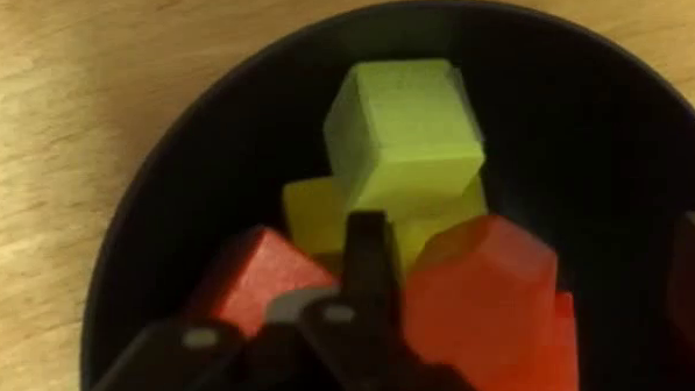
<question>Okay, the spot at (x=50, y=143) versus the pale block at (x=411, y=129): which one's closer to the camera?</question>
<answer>Closer: the pale block at (x=411, y=129)</answer>
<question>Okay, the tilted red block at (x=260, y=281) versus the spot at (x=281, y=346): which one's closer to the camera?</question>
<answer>Closer: the spot at (x=281, y=346)</answer>
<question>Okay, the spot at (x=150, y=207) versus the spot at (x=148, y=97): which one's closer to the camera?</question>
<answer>Closer: the spot at (x=150, y=207)</answer>
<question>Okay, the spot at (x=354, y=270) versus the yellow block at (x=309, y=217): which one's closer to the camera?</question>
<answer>Closer: the spot at (x=354, y=270)</answer>
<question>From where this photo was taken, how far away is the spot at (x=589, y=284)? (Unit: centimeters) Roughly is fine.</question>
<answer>About 26 centimeters from the camera.</answer>
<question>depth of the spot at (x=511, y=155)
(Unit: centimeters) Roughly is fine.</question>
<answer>Looks like 26 centimeters.</answer>
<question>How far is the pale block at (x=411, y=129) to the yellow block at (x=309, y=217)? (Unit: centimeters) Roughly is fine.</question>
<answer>Roughly 4 centimeters in a straight line.</answer>
